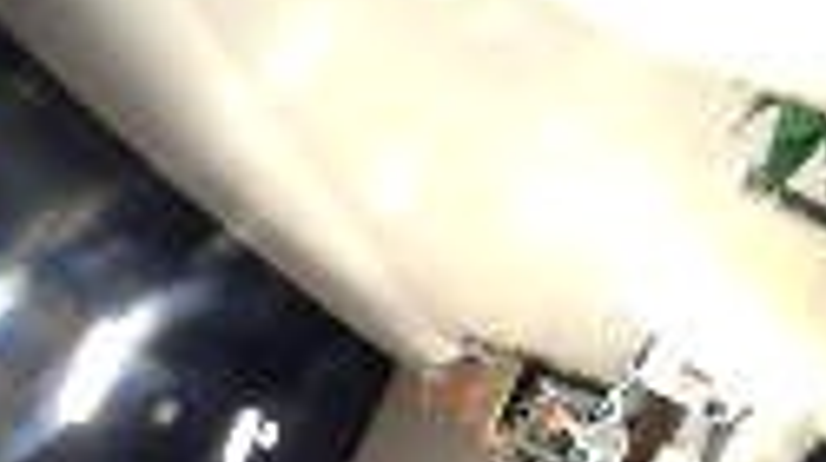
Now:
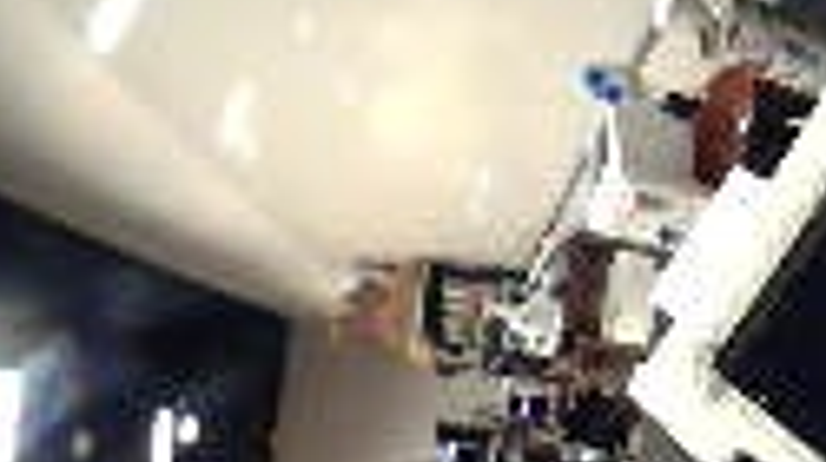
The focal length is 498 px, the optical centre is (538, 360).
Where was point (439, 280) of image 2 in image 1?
[532, 376]
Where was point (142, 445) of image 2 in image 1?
[221, 432]
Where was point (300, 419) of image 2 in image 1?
[377, 459]
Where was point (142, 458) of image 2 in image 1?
[217, 443]
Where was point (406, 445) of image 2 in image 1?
out of view
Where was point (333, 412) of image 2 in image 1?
out of view
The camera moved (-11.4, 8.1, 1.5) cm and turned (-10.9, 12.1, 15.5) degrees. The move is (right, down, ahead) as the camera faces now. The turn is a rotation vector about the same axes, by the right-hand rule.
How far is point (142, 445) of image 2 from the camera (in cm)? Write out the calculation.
In image 1: (221, 432)
Lens distortion: too large to triangulate
Depth by eye ≈ 335.5 cm
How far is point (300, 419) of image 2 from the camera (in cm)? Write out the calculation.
In image 1: (377, 459)
Lens distortion: too large to triangulate
Depth by eye ≈ 558.2 cm
